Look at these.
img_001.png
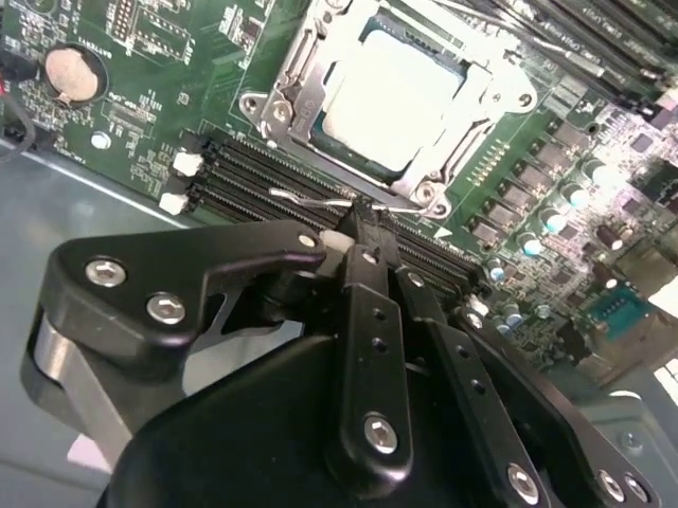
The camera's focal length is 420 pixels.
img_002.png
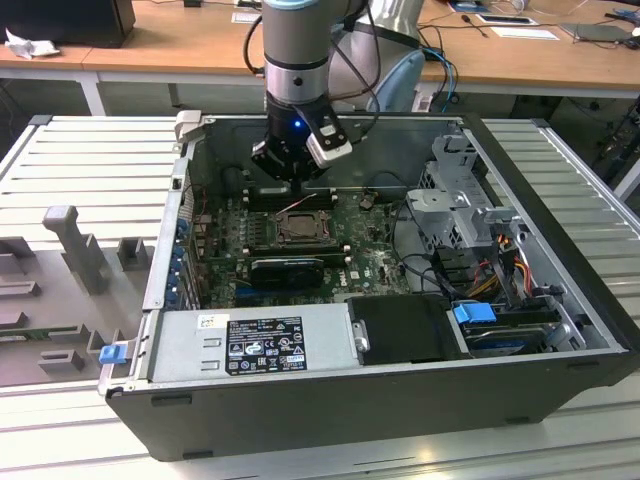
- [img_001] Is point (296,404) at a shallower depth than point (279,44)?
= Yes
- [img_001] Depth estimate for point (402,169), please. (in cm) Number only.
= 18
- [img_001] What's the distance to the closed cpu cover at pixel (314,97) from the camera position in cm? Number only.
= 16
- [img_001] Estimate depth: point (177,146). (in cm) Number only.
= 18
